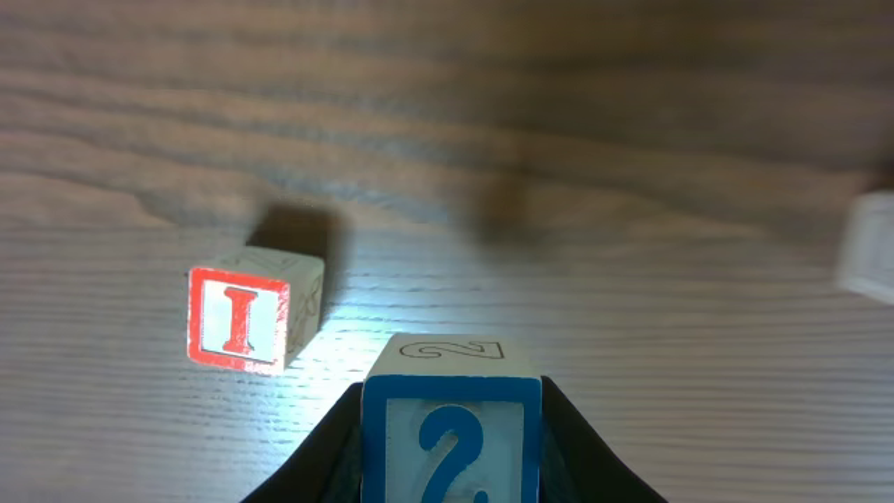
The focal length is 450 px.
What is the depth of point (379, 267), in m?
0.15
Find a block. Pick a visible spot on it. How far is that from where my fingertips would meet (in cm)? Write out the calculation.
Where the fingertips would meet: pixel (441, 416), depth ~ 9.5 cm
Block: pixel (451, 405), depth ~ 7.6 cm
Forward = object depth - fingertip depth = 7.6 - 9.5 = -1.9 cm
Right of the fingertips ~ 0.2 cm
Down from the fingertips ~ -0.9 cm
Distance = sqrt(forward**2 + right**2 + down**2) = sqrt((-1.9)**2 + 0.2**2 + (-0.9)**2) = 2.1 cm
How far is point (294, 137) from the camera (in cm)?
14.9
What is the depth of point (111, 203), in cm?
15.8
